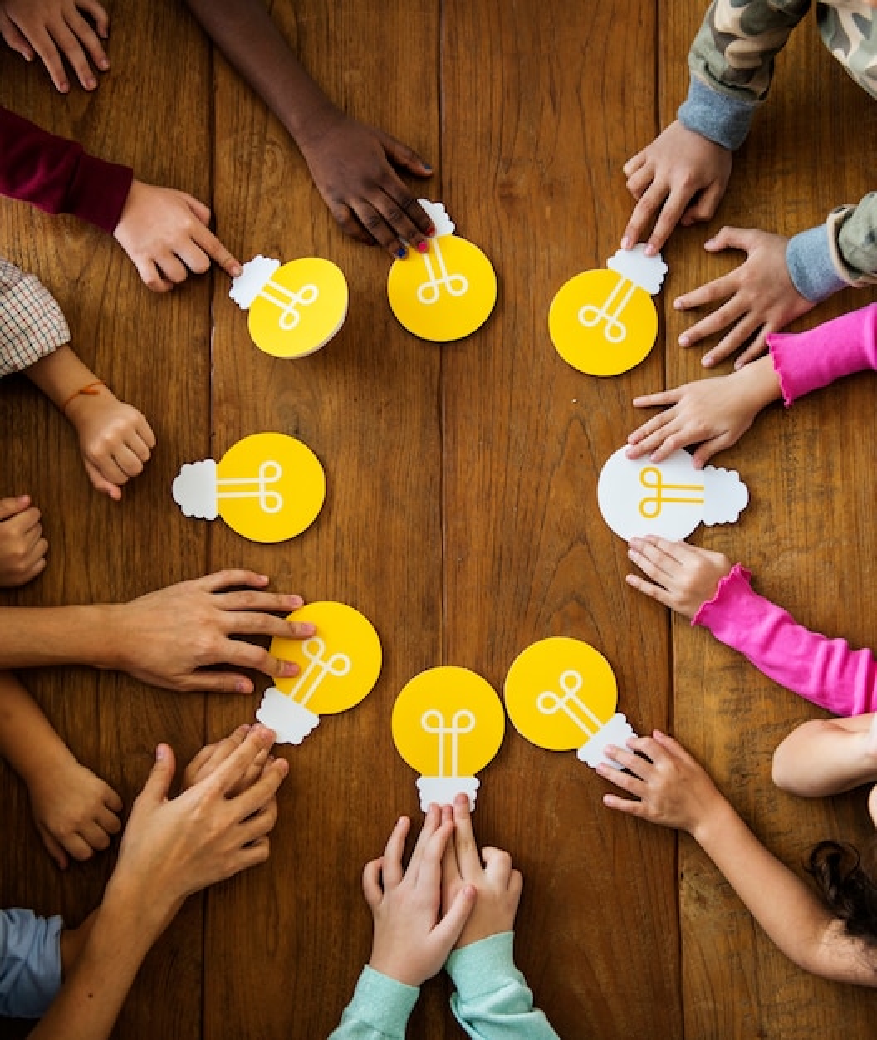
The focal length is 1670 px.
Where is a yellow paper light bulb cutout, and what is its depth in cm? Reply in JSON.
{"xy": [256, 487], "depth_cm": 154.2}
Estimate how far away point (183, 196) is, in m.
1.556
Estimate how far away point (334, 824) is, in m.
1.527
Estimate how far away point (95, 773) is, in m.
1.525
